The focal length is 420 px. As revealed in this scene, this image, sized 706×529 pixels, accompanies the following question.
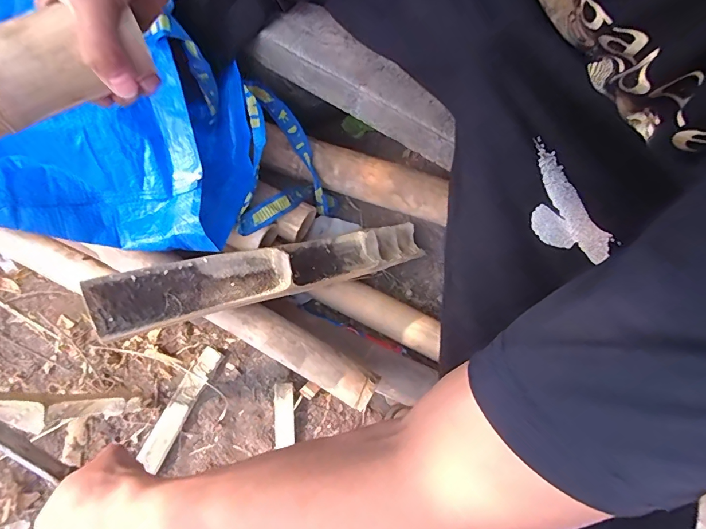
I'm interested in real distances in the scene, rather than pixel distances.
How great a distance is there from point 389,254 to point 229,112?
35.1cm

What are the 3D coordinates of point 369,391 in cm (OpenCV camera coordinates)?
(2.3, 17.5, 57.2)

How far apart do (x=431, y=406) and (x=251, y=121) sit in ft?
1.828

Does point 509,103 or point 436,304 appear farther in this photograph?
point 436,304

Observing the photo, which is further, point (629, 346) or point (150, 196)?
point (150, 196)

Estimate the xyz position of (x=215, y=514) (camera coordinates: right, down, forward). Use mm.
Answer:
(-81, 148, 247)

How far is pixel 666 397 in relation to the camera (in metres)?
0.128

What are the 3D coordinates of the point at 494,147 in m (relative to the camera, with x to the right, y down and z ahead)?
(0.113, -0.094, 0.333)

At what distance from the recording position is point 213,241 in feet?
1.961

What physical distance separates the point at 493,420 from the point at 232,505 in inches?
6.60

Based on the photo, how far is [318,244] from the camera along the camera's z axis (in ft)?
2.310

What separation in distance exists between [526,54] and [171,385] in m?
0.705

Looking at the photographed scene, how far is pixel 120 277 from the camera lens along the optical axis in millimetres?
535

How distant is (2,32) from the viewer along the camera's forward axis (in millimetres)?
250

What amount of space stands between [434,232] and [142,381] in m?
0.589

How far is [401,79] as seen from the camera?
580mm

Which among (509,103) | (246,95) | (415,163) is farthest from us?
(415,163)

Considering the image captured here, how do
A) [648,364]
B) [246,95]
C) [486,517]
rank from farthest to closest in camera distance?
[246,95] → [486,517] → [648,364]

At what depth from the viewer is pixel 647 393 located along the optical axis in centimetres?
13.1

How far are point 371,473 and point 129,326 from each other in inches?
16.75

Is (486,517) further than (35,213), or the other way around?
(35,213)

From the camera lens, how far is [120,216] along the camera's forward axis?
606mm

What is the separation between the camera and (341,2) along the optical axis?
0.477 meters
